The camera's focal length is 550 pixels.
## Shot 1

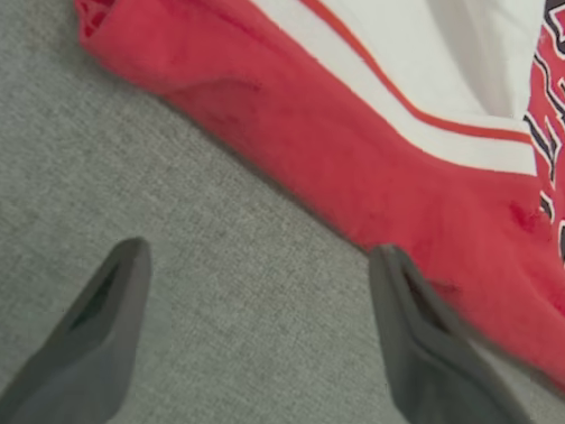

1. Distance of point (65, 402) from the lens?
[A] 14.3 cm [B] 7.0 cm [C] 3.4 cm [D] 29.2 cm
B
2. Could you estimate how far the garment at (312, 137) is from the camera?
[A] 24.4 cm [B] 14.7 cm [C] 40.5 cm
B
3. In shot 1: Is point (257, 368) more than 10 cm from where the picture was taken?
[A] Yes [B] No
A
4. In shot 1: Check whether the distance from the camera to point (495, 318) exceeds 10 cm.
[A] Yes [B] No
A
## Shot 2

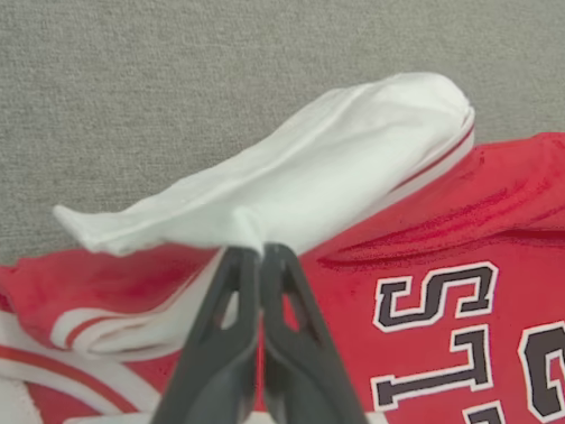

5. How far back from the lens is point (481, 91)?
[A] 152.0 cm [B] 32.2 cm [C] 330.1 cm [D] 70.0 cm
B
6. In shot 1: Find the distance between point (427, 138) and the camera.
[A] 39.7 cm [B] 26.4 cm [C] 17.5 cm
C
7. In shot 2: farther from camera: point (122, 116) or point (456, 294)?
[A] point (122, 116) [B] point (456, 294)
B
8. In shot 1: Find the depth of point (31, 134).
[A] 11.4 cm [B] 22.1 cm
A
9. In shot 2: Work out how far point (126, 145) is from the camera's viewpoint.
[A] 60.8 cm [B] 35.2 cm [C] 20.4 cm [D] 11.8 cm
C
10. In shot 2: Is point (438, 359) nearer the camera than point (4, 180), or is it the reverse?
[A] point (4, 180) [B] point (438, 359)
A
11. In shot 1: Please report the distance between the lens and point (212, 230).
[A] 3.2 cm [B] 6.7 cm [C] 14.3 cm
C
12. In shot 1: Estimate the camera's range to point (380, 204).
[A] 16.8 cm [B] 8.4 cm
A
